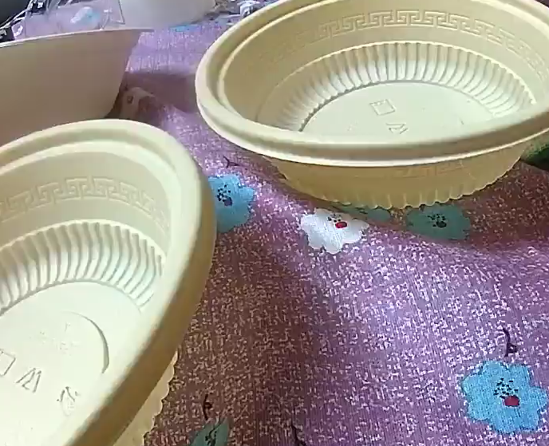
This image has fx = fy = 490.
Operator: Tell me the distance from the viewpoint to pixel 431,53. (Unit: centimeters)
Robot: 22.6
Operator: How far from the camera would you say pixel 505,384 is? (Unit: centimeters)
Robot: 11.4
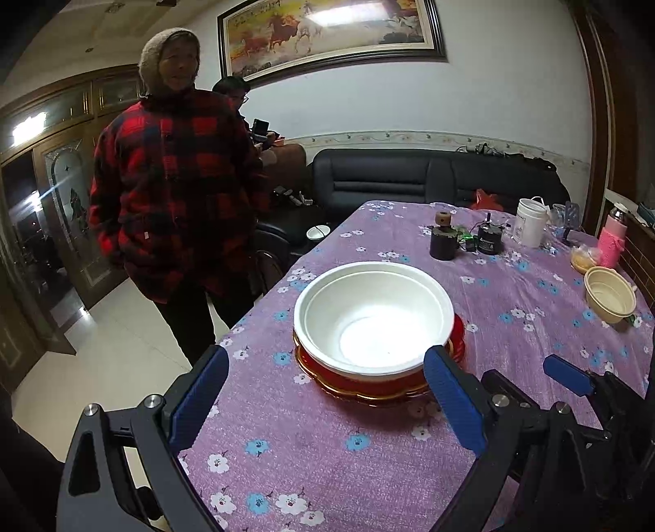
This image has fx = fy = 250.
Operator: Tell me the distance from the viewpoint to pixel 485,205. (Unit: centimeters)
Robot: 104.8
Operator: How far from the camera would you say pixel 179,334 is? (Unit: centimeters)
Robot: 77.0
